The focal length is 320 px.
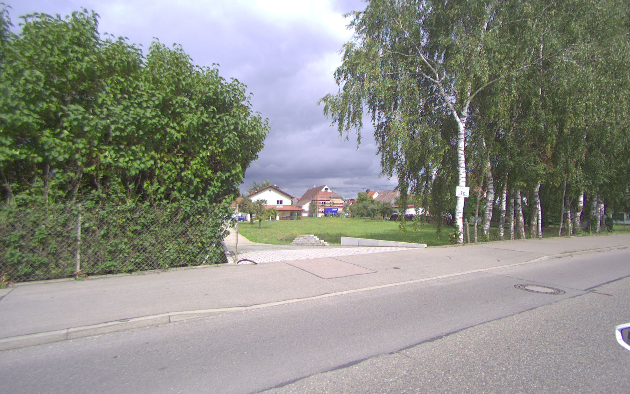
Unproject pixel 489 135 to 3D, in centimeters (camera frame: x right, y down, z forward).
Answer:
(652, -232, 1225)

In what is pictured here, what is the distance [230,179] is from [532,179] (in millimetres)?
12287

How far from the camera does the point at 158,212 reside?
6.47 metres

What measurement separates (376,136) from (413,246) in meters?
6.00

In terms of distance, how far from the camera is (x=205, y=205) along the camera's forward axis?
6.86 metres

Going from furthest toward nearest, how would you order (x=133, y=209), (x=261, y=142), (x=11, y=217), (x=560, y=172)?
(x=560, y=172) → (x=261, y=142) → (x=133, y=209) → (x=11, y=217)

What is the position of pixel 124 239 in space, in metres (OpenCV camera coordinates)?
(-3.69, 0.73, 6.17)

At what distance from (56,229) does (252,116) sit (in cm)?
419

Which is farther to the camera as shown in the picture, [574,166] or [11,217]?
[574,166]

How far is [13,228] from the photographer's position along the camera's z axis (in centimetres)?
532

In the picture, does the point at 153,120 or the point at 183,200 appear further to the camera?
the point at 183,200

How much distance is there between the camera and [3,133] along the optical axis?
16.9 ft

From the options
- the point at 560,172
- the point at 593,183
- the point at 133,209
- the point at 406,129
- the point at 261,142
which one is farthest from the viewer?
the point at 593,183

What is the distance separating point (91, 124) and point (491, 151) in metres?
13.0

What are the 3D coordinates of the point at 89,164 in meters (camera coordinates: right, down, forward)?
(-4.64, -0.68, 6.58)

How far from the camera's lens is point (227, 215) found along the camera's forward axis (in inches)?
282

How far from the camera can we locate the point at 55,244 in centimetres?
560

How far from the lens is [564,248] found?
33.6 ft

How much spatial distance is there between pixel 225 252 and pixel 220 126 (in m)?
2.87

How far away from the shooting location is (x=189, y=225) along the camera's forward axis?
691cm

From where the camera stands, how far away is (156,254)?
20.6 feet

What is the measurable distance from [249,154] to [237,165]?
32.2 inches

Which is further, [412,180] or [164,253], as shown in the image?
[412,180]
